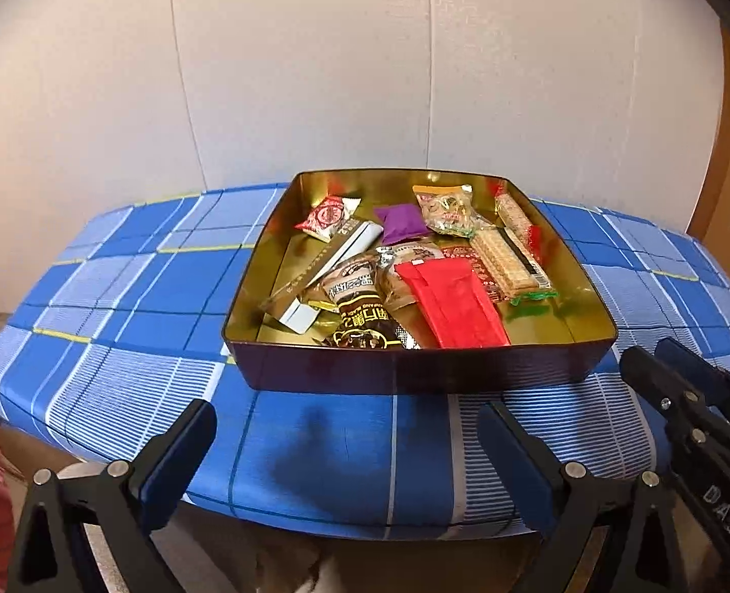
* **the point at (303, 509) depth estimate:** 148 mm
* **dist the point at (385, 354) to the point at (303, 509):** 105 mm
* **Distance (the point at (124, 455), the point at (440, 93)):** 569 mm
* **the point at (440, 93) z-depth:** 393 mm
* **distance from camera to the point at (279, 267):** 305 mm
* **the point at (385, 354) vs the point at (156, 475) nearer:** the point at (156, 475)
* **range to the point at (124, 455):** 154 mm
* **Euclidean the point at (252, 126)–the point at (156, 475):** 507 mm
